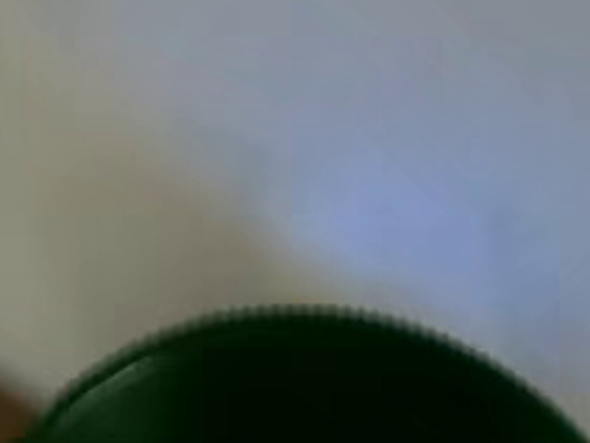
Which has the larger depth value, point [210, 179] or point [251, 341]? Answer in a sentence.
Looking at point [210, 179] and point [251, 341], the one further back is point [210, 179].
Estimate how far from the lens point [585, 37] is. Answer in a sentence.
Point [585, 37] lies at roughly 21.2 cm from the camera.
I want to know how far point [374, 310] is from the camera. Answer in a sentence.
The z-distance from the camera to point [374, 310] is 27.0 cm.
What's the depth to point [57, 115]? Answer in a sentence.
Looking through the camera, point [57, 115] is about 26.3 cm away.
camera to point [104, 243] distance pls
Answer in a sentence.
Point [104, 243] is at a depth of 28.4 cm.
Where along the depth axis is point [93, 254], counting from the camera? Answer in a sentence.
Relative to the camera, point [93, 254] sits at a depth of 28.8 cm.
